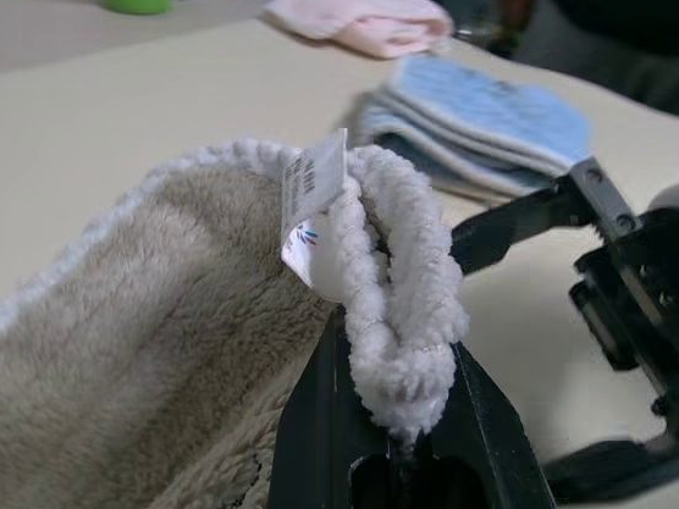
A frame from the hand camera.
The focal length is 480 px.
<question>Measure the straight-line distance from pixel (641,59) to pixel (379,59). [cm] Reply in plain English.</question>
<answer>Straight line: 62.8 cm.</answer>
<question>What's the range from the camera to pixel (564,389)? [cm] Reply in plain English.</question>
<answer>Estimated at 20.3 cm.</answer>
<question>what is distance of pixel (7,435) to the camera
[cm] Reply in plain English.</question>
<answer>Roughly 10.7 cm.</answer>
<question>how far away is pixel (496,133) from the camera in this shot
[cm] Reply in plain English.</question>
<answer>Roughly 31.1 cm.</answer>
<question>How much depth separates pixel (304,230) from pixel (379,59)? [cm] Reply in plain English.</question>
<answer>41.0 cm farther.</answer>
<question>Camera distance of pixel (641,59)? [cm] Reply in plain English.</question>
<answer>I'd estimate 86.6 cm.</answer>
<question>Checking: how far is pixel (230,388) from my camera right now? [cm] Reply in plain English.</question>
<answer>Somewhere near 11.2 cm.</answer>
